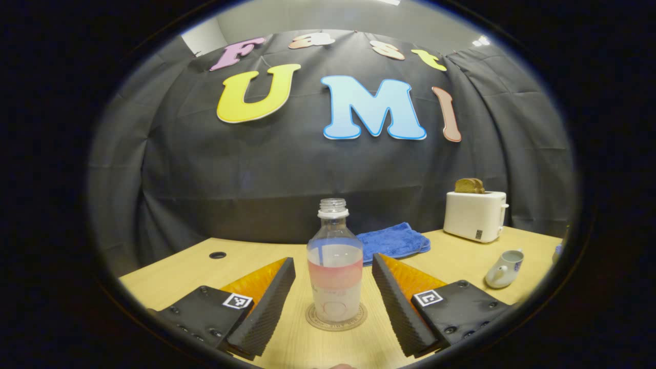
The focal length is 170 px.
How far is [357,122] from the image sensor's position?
0.433 metres

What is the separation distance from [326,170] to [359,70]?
0.431m

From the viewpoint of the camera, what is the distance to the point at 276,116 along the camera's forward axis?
417 millimetres

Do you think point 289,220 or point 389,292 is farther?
point 289,220

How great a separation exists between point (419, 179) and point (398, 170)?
0.082 m

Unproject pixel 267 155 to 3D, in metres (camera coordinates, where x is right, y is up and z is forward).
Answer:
(-0.165, 0.102, 0.420)

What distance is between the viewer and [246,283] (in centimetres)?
8.1

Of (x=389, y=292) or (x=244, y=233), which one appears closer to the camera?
(x=389, y=292)

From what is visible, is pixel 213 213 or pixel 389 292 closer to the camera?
pixel 389 292

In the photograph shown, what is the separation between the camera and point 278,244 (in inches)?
17.27

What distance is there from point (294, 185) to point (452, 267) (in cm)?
44.9

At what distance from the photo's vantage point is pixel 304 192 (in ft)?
1.415

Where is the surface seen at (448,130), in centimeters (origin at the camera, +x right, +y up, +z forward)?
(45.8, 24.7, 46.1)

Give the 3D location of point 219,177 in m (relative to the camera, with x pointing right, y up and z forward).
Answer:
(-0.323, 0.034, 0.412)

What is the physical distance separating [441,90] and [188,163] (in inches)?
40.92

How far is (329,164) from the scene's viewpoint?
1.420ft

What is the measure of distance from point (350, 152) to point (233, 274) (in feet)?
1.461

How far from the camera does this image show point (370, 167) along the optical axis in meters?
0.441

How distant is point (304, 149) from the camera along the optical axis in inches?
16.80

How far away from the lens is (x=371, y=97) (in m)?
0.433

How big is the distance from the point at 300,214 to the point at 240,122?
1.198ft
